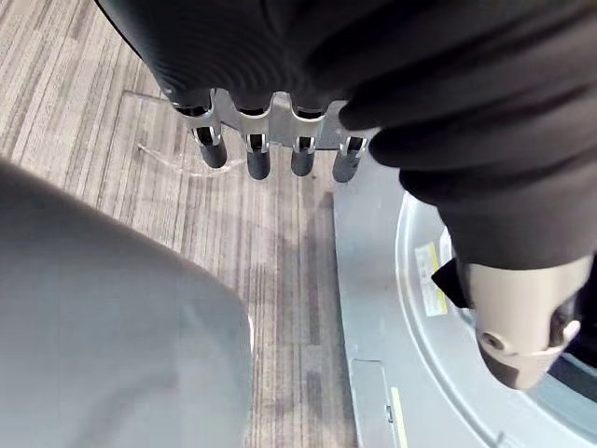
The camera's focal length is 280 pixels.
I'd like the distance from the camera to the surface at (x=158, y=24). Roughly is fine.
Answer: 7 centimeters
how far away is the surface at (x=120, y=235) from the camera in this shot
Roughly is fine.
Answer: 11 centimeters
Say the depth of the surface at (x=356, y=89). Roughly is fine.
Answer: 6 centimeters
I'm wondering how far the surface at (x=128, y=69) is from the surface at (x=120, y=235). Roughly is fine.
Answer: 87 centimeters
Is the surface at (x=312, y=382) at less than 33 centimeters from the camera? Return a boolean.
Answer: false
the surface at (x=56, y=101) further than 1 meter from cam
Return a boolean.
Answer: false
